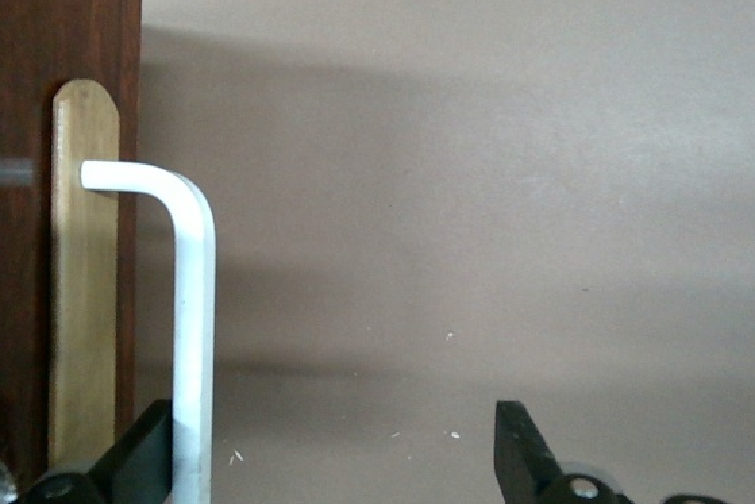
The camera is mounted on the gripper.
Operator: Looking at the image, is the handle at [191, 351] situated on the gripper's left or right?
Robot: left
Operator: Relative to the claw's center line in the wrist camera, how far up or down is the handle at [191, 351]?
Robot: 3.5 centimetres up
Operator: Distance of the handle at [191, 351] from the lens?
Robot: about 13.2 centimetres
